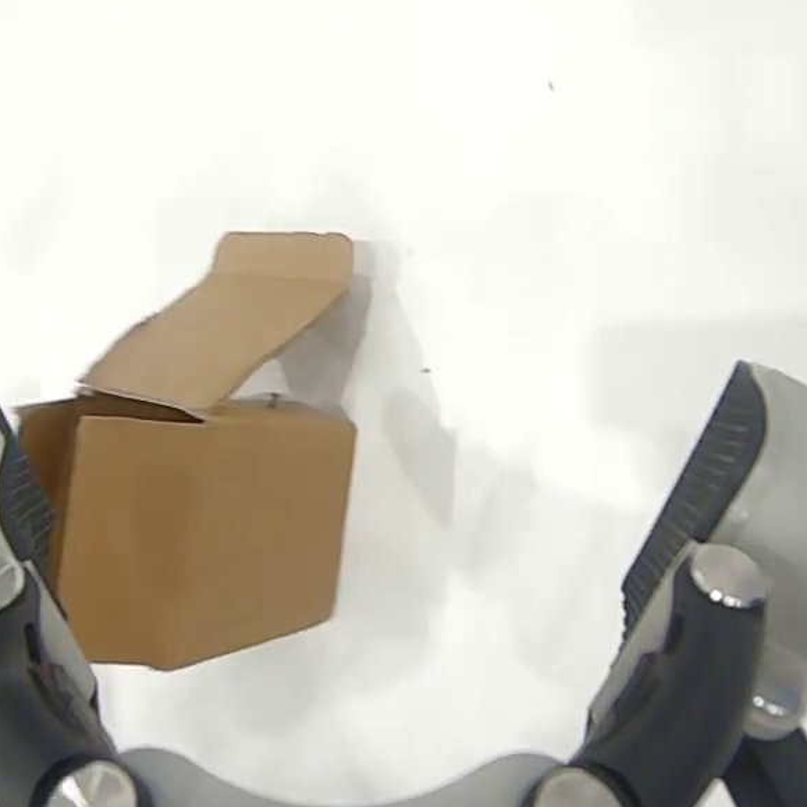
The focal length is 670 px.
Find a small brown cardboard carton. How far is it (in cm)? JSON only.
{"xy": [199, 512], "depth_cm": 20.4}
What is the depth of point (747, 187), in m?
0.197
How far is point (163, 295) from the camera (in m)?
0.341
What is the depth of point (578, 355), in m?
0.220
